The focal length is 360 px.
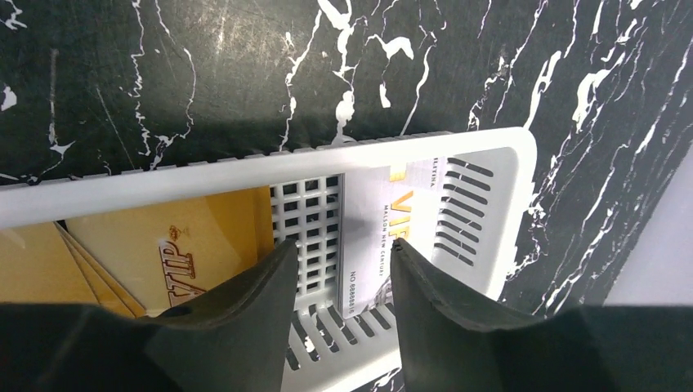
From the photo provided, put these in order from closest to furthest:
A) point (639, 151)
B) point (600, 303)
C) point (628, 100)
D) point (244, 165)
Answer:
point (244, 165), point (628, 100), point (639, 151), point (600, 303)

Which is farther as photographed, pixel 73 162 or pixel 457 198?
pixel 457 198

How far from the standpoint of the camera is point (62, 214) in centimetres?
8.1

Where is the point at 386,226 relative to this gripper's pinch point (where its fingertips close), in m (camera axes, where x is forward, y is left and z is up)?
(0.011, -0.019, 0.007)

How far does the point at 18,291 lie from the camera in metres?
0.101

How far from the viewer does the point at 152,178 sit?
0.287 ft

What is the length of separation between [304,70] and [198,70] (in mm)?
37

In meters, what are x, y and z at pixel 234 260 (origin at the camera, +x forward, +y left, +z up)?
(0.130, 0.041, -0.022)

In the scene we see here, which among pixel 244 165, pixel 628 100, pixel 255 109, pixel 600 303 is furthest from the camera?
pixel 600 303

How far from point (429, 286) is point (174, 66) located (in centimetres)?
10.0

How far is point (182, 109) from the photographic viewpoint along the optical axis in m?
0.115

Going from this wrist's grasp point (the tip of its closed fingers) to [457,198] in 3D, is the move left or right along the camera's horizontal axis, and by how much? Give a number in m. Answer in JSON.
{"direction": "right", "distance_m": 0.055}

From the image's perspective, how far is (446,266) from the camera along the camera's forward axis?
18.5cm

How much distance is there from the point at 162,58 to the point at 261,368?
0.094 meters

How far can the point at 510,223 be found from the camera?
0.157 m

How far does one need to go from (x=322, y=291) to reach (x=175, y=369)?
11.5 cm

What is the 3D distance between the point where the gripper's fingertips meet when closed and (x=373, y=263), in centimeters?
2.3

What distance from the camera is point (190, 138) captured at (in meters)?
0.120

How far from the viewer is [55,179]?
10.5 cm

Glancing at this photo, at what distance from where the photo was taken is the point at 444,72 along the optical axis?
16.5 centimetres

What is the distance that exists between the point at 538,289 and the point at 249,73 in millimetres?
303

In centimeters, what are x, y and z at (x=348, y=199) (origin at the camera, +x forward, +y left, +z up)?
(14.3, -0.1, 0.0)

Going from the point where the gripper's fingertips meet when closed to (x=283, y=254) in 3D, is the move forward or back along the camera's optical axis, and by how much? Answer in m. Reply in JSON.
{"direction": "back", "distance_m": 0.028}

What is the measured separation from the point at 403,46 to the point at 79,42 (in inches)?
4.42

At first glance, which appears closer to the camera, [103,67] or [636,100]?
[103,67]

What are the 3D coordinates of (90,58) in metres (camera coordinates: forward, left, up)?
(0.099, 0.072, 0.040)

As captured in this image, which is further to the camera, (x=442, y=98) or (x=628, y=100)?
(x=628, y=100)
